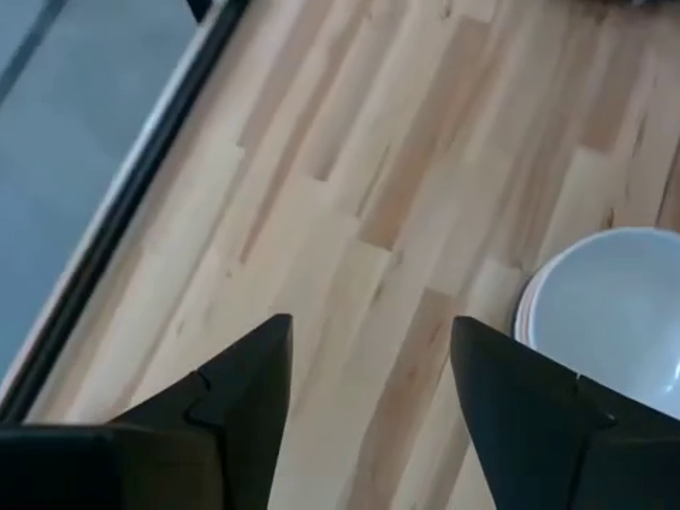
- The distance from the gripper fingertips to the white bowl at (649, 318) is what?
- 13.5 inches
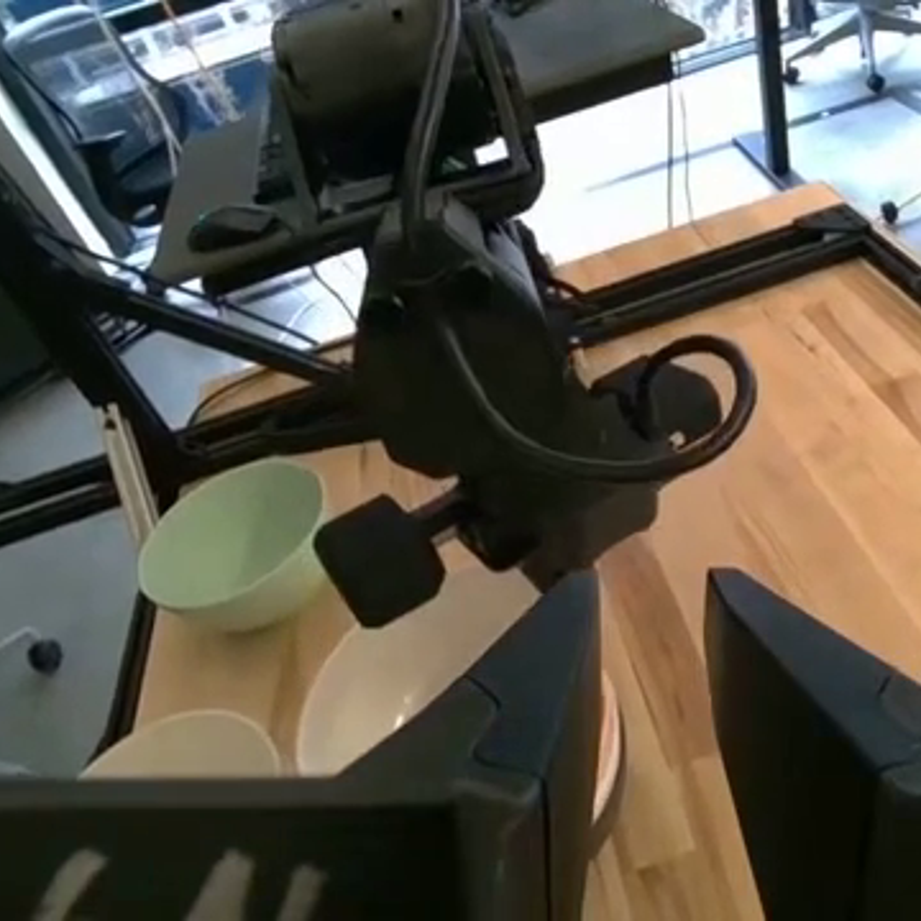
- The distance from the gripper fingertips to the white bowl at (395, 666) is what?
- 16.9 inches
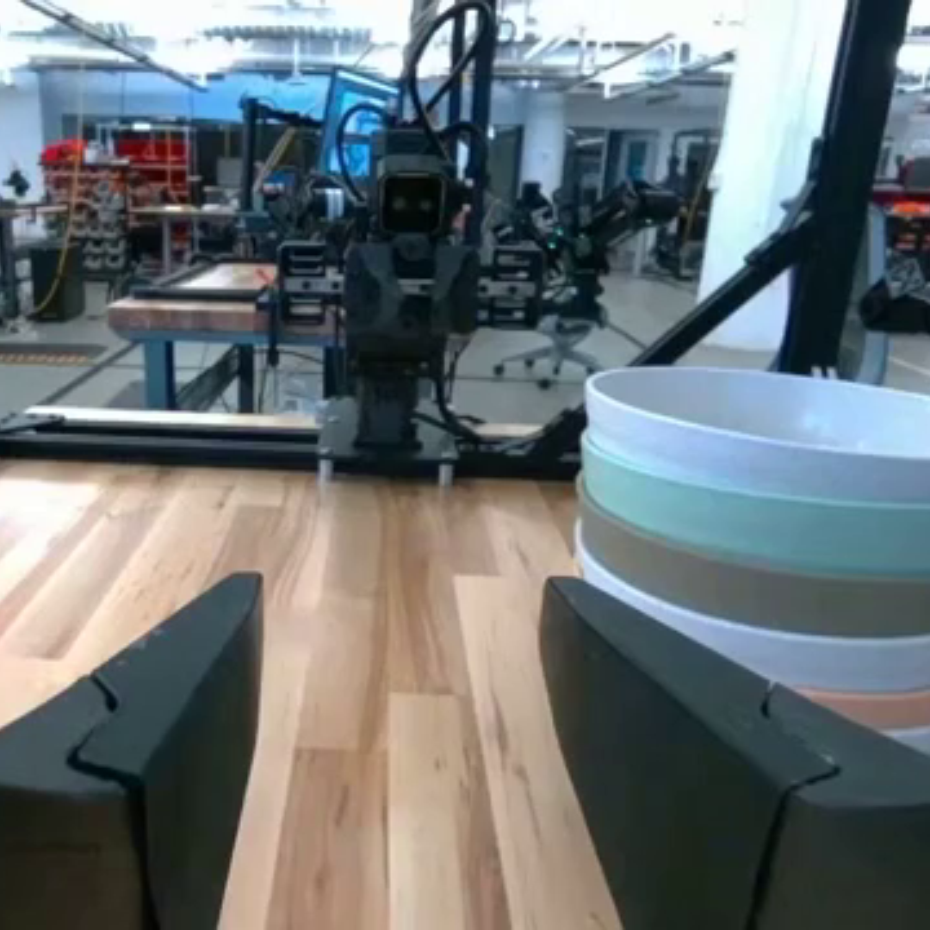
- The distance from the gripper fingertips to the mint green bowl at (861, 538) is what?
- 7.8 inches
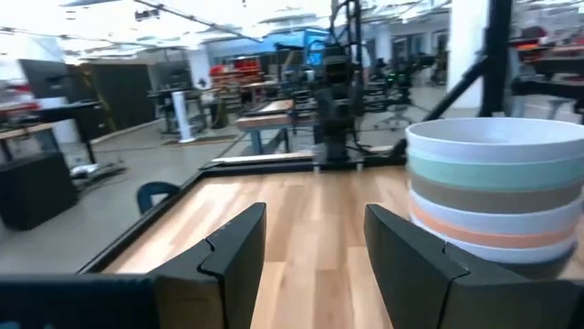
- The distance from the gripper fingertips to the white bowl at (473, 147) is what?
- 7.4 inches
